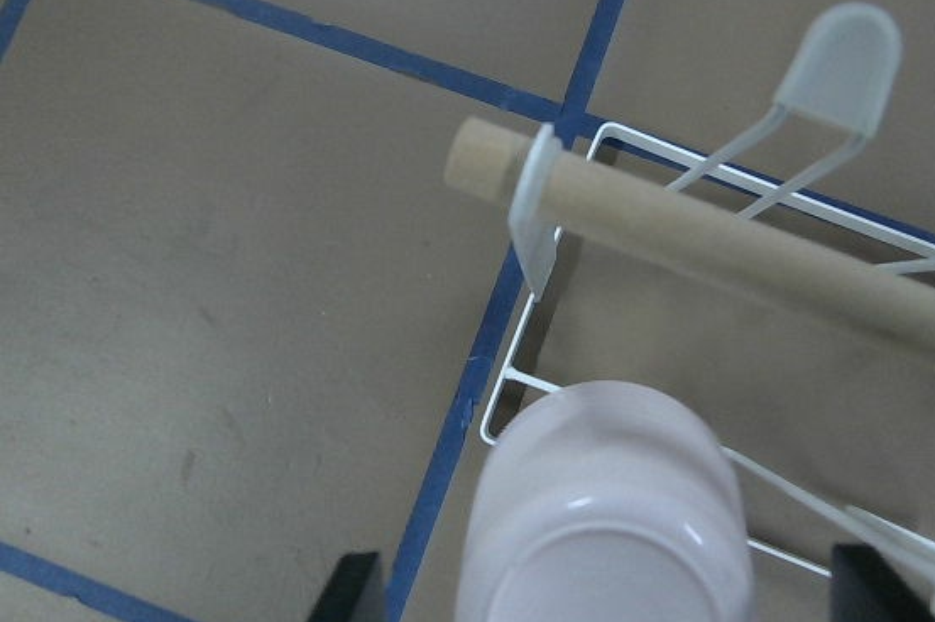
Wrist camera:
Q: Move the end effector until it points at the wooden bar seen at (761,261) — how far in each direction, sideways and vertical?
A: 26 millimeters right; 64 millimeters up.
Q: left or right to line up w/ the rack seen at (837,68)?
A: Right.
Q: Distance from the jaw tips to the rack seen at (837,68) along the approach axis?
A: 6 millimeters.
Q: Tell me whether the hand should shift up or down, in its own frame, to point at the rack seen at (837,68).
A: Up.
